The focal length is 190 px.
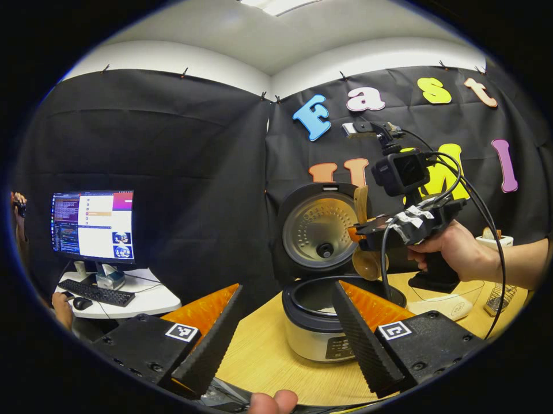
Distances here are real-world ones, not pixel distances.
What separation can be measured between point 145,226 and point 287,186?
765mm

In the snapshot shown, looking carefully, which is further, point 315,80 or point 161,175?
point 315,80

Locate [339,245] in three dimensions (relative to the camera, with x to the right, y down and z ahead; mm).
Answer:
(144, 102, 400)

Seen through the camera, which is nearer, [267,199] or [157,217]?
[157,217]

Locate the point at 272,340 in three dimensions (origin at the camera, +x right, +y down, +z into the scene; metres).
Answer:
(-0.017, 0.340, 0.311)

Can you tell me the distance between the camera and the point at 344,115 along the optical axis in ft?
2.730

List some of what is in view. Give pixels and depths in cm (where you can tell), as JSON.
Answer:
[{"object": "table", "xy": [264, 356]}, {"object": "monitor", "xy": [93, 225]}, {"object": "wire mesh holder", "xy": [500, 296]}, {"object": "wooden spoon", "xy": [367, 263]}, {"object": "rice cooker", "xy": [319, 330], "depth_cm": 19.5}, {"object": "clear rice container", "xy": [443, 303]}]

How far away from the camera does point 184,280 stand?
2.469ft

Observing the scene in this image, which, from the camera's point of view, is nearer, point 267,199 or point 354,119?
point 354,119

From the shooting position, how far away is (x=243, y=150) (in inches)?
39.76

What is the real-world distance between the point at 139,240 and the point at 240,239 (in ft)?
1.733

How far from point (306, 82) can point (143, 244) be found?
1.850 m

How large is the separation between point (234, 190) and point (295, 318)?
2.694 ft

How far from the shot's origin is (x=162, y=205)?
73.4cm

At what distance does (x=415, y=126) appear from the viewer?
584 mm

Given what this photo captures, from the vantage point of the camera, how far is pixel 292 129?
3.409ft

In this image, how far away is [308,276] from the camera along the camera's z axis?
0.386 meters

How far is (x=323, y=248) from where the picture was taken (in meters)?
0.395
